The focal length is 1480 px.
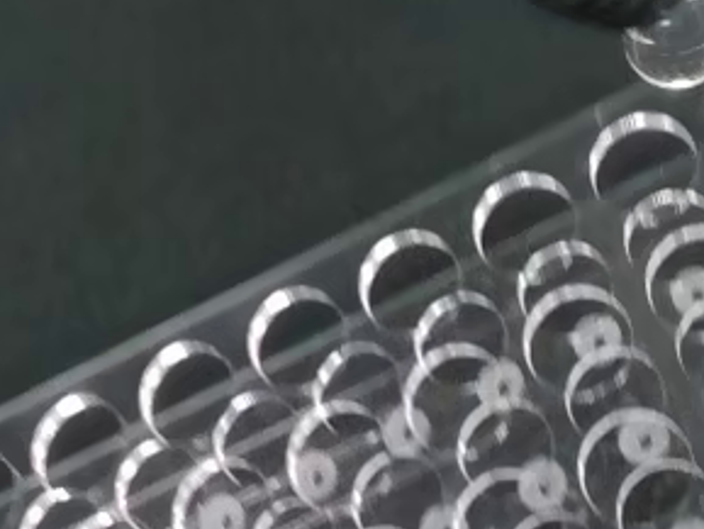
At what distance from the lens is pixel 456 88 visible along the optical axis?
1.218 ft

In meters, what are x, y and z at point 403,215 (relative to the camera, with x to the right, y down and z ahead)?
(0.012, -0.012, 0.362)

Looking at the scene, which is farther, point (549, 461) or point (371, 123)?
point (371, 123)

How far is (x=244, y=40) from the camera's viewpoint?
0.399 metres

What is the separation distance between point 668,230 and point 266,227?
0.101 m

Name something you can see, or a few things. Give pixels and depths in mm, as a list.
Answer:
- rack [405,469]: 339 mm

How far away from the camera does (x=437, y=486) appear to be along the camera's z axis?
0.335 m

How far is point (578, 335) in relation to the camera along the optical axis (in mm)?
336

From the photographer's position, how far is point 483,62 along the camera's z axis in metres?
0.372

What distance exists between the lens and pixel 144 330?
0.376m

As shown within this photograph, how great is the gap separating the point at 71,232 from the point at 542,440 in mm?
141

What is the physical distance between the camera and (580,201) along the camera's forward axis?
347mm

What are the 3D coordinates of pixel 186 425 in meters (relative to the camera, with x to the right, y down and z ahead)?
(-0.040, 0.039, 0.361)

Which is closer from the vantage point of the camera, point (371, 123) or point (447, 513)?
point (447, 513)

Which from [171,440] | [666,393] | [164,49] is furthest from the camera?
[164,49]

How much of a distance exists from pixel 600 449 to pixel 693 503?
0.076ft

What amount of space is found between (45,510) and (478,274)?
4.68 inches

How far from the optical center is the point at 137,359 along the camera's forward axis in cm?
37.3
